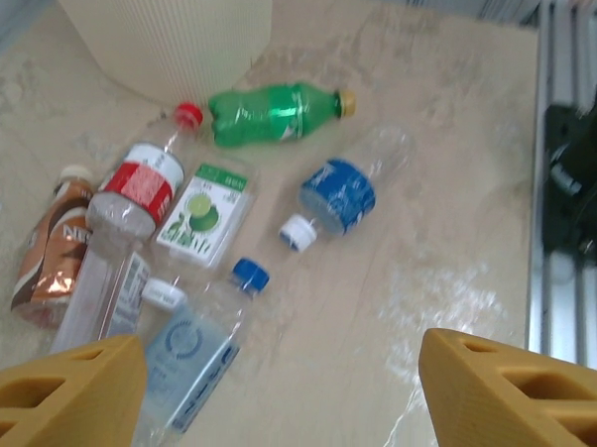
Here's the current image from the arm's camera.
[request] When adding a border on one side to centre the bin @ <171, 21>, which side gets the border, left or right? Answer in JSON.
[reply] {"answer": "left"}
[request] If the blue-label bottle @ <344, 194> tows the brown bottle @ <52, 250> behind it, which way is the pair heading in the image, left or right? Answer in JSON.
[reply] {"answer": "right"}
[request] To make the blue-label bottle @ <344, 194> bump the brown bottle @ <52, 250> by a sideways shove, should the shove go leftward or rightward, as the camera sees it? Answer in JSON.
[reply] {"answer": "leftward"}
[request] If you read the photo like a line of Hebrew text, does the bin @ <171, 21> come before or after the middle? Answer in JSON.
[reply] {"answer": "after"}
